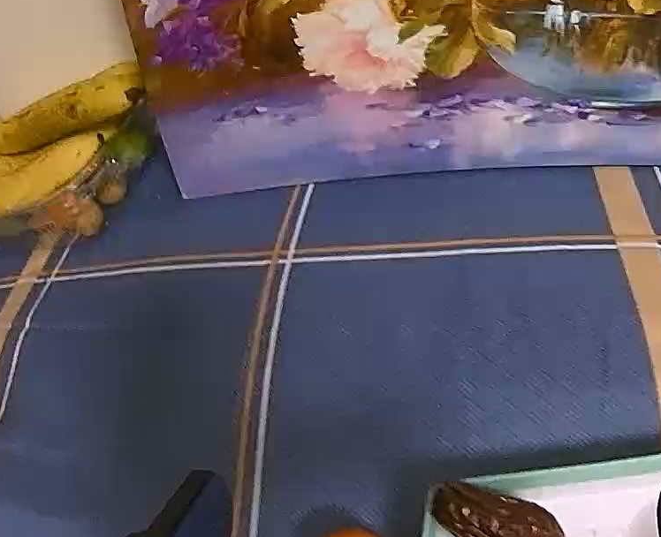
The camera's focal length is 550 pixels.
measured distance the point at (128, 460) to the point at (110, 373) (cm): 6.1
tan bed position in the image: no tan bed in this image
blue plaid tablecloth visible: yes
